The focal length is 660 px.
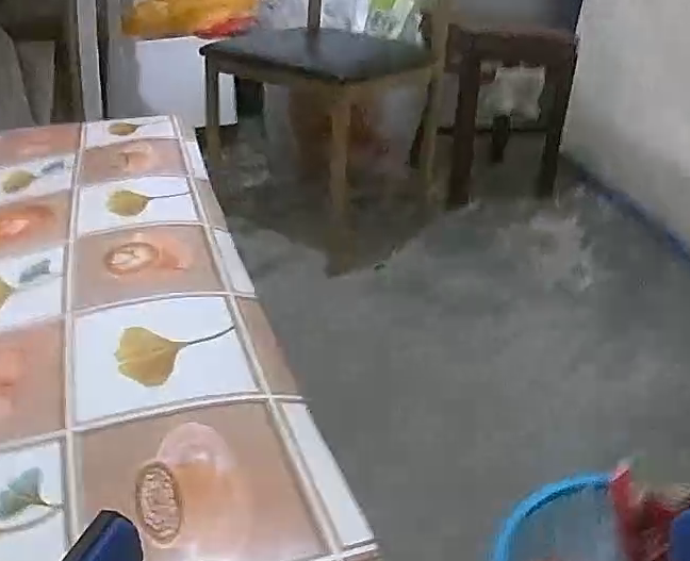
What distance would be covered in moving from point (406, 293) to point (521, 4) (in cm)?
115.1

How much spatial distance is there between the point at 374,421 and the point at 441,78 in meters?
0.76

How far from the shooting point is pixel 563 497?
586 millimetres

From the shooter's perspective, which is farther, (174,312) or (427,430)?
(427,430)

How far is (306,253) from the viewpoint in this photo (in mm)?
1396

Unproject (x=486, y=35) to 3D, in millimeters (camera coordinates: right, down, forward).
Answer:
(306, -555, 1384)

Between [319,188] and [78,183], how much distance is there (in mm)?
1174

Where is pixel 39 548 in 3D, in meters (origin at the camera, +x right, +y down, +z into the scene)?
(-0.124, 0.104, 0.227)

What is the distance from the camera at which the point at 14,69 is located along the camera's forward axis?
1.46 metres

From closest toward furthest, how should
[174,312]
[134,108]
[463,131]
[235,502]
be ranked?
[235,502]
[174,312]
[463,131]
[134,108]

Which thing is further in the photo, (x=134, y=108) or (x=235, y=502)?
(x=134, y=108)

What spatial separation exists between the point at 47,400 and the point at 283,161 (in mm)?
1457

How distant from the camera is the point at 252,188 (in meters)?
1.67

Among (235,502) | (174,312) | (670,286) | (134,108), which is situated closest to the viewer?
(235,502)

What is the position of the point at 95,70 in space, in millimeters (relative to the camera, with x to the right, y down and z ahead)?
(-439, -370, 1053)

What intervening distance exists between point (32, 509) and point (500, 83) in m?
1.44

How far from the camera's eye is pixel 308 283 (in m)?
1.29

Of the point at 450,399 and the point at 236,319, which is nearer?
the point at 236,319

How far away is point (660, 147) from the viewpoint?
1.51 metres

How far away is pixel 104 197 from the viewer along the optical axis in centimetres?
49.7

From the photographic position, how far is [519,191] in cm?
171.6

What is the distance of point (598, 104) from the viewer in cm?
173.0

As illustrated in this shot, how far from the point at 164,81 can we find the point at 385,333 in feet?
3.74
